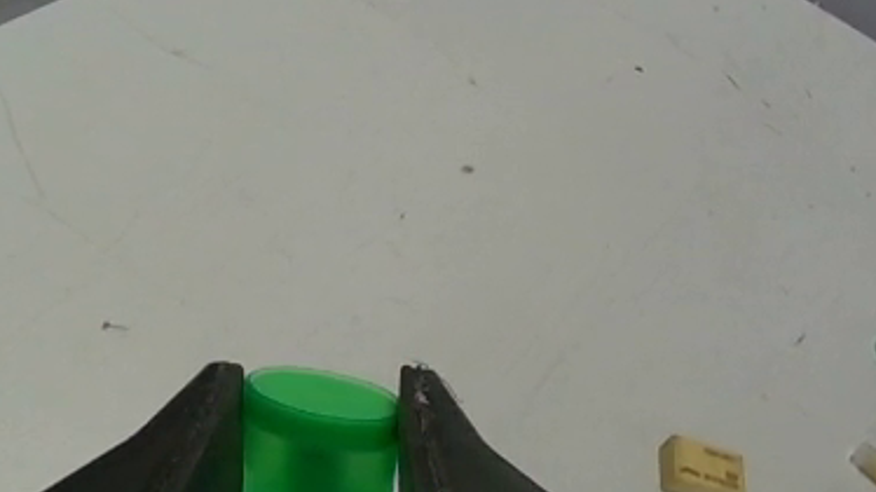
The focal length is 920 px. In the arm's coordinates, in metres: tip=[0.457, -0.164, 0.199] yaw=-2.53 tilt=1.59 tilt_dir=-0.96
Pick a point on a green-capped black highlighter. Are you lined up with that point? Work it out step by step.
Green-capped black highlighter: pixel (312, 476)
Spot straight below the gripper: (321, 388)
Offset right in the image ≈ -0.002 m
Offset up in the image ≈ -0.019 m
Image right, in the arm's axes = (cos(yaw), sin(yaw)) = (cos(-2.53), sin(-2.53)) = (-0.819, -0.574)
Image up, in the arm's axes = (-sin(yaw), cos(yaw)) = (0.574, -0.819)
Move = offset right × image right + offset up × image up = -0.002 × (-0.819, -0.574) + (-0.019) × (0.574, -0.819) = (-0.009, 0.017) m
Target = tip + move = (0.457, -0.164) + (-0.009, 0.017) = (0.448, -0.147) m
Distance to move = √((-0.009)² + 0.017²) = 0.019 m
Lined up (within 0.02 m)? 0.019 < 0.02, so yes
